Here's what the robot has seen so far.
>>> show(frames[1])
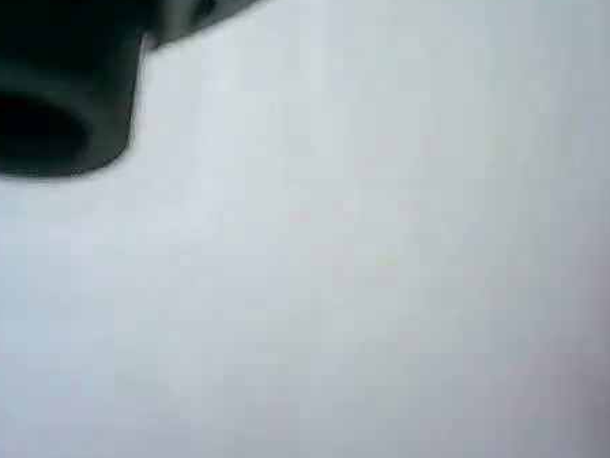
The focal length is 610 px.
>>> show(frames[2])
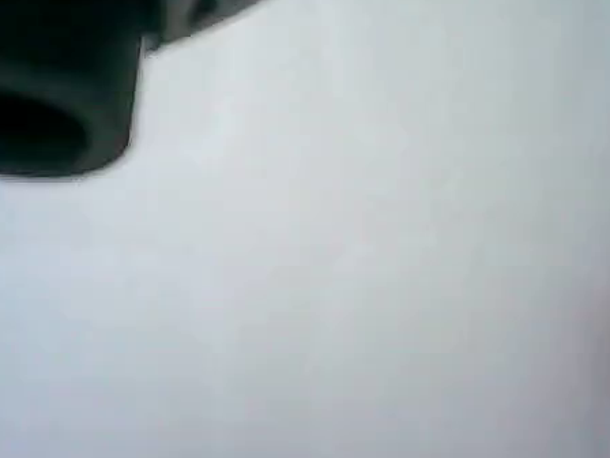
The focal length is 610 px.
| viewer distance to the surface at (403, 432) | 24 cm. |
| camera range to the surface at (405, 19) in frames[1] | 23 cm. |
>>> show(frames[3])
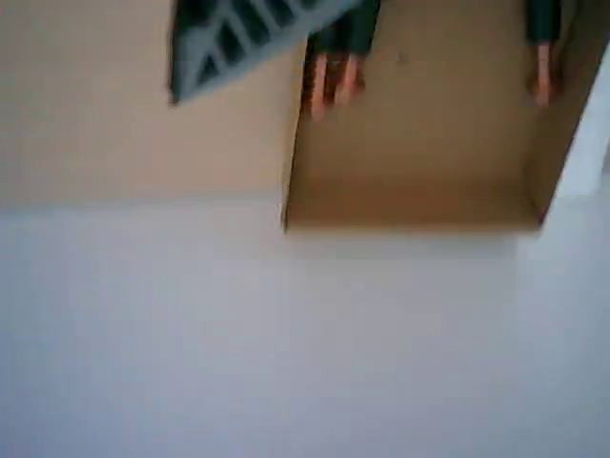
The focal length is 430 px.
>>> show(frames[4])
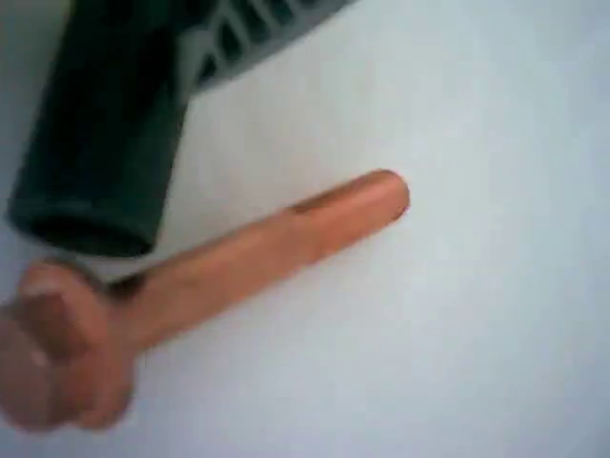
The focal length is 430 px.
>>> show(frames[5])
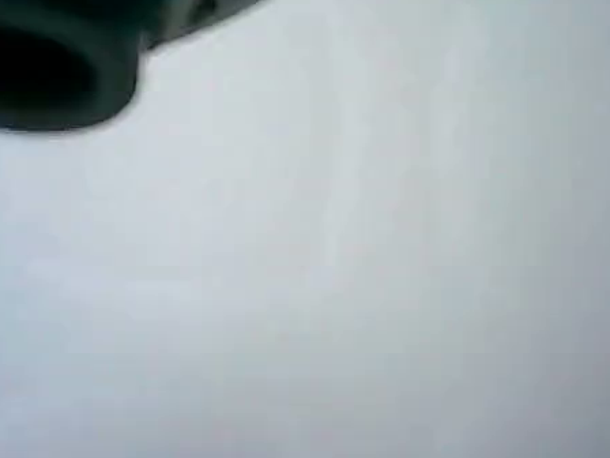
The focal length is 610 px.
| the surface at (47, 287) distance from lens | 23 cm. |
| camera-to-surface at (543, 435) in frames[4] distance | 13 cm. |
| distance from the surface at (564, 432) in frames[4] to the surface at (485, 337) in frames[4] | 4 cm. |
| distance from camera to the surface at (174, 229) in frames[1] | 24 cm. |
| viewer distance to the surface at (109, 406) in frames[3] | 42 cm. |
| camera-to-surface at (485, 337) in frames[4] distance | 13 cm. |
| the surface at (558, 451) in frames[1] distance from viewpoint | 24 cm. |
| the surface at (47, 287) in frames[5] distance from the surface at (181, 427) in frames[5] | 7 cm. |
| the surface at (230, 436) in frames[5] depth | 24 cm. |
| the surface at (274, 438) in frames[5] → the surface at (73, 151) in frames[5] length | 13 cm. |
